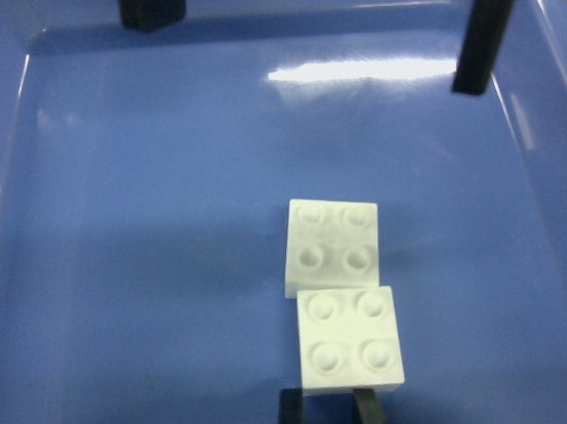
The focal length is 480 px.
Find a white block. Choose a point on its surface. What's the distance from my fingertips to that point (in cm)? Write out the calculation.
Where the fingertips would meet: at (327, 417), depth ≈ 16.0 cm
White block: at (332, 248), depth ≈ 16.3 cm
Forward = object depth − fingertip depth = 16.3 − 16.0 = 0.3 cm
Right of the fingertips ≈ 0.2 cm
Down from the fingertips ≈ -5.7 cm
Total distance = √(forward² + right² + down²) = √(0.3² + 0.2² + (-5.7)²) = 5.7 cm
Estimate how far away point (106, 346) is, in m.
0.17
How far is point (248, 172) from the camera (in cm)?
19.9
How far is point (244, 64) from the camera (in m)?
0.22
